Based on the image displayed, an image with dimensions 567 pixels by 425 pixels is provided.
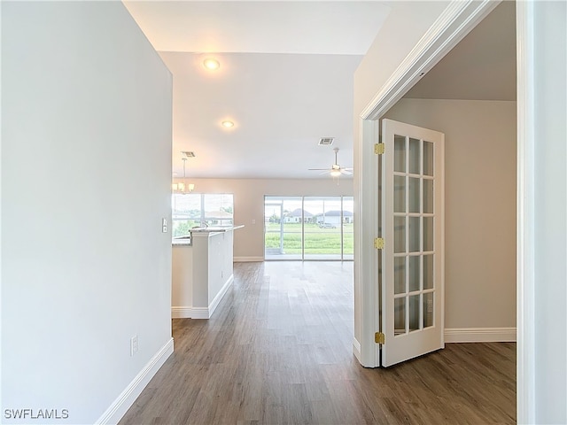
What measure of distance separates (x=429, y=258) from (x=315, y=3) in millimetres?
2378

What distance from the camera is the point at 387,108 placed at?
7.27ft

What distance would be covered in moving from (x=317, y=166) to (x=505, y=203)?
15.8 ft

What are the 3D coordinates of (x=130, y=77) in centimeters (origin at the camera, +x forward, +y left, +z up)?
(196, 102, 90)

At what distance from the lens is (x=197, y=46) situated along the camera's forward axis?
2.90 meters

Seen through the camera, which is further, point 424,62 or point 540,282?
point 424,62

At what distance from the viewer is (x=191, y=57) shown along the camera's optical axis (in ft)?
11.0

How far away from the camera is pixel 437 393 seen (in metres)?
2.06

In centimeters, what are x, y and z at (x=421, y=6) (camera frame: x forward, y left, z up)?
(153, -72, 107)

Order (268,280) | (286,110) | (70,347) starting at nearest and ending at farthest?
(70,347), (286,110), (268,280)

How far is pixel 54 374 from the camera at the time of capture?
1296mm

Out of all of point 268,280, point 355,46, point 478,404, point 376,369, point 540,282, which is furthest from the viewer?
point 268,280

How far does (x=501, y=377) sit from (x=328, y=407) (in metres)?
1.47

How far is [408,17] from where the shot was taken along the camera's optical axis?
168 centimetres

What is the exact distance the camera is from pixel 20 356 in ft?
3.76

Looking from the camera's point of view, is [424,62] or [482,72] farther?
[482,72]

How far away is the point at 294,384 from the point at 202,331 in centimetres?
143

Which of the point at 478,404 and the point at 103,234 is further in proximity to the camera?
the point at 478,404

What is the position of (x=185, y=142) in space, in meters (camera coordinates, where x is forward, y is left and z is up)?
(5.89, 1.96, 1.41)

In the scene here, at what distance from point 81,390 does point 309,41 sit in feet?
10.3

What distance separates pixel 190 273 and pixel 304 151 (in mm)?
3810

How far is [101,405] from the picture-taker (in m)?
1.61

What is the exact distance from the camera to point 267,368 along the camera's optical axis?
2.39m
